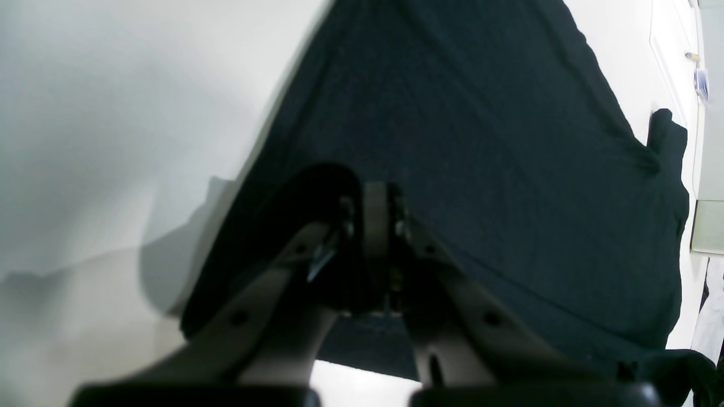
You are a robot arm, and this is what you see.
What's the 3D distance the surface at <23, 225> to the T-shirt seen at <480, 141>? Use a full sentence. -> The real-world distance between the surface at <23, 225> and the T-shirt seen at <480, 141> is approximately 26.1 cm.
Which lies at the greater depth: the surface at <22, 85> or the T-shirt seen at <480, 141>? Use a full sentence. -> In this photo, of the surface at <22, 85> and the T-shirt seen at <480, 141>, the more distant one is the T-shirt seen at <480, 141>.
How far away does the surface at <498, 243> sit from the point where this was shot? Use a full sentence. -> By my estimate, the surface at <498, 243> is 26.5 cm from the camera.
